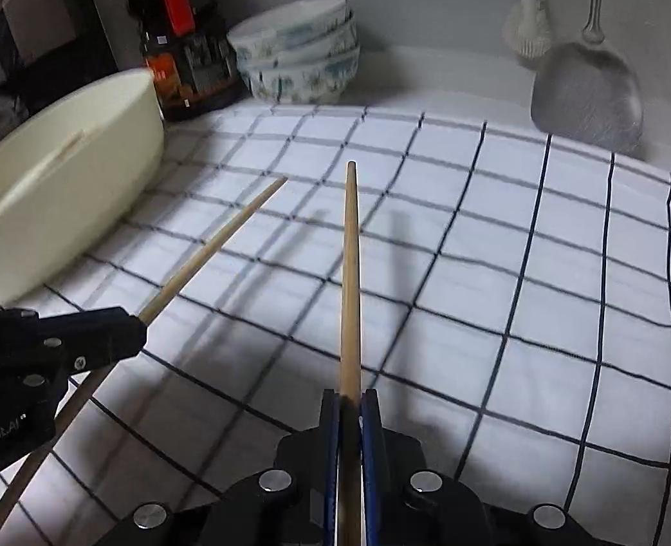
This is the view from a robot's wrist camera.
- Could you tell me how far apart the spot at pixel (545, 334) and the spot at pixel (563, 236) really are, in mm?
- 73mm
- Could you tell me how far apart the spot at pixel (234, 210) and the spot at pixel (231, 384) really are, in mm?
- 130mm
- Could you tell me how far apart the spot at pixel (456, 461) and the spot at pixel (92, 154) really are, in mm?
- 275mm
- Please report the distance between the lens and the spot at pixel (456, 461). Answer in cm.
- 13.6cm
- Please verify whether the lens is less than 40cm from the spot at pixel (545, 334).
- Yes
